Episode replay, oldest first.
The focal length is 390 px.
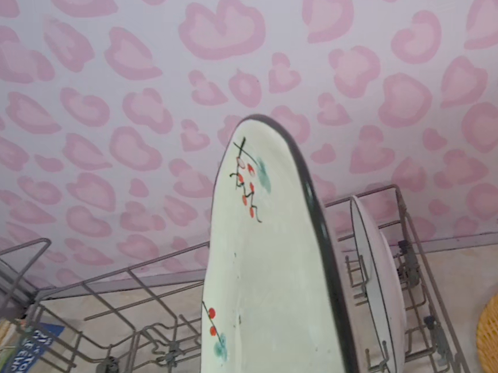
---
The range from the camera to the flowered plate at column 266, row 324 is 16.5 cm.
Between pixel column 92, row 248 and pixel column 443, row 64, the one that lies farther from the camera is pixel column 92, row 248.
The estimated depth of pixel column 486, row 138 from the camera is 45.8 cm.
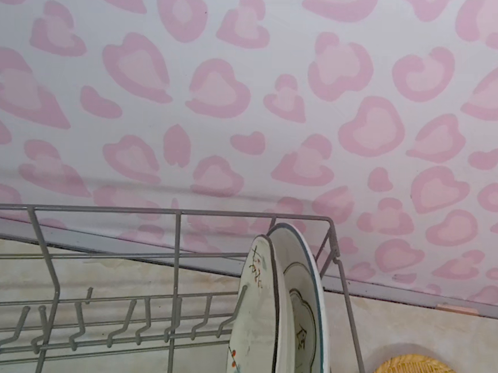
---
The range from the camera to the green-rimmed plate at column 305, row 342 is 27.4 cm.
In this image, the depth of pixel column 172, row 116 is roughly 43.3 cm.
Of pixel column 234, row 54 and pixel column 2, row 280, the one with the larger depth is pixel column 2, row 280.
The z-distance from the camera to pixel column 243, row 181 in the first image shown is 17.6 cm.
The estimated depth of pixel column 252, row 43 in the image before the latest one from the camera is 47.5 cm.
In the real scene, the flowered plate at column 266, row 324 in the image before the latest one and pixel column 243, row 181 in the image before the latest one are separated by 5.8 cm, point to point.
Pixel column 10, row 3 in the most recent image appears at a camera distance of 38.8 cm.
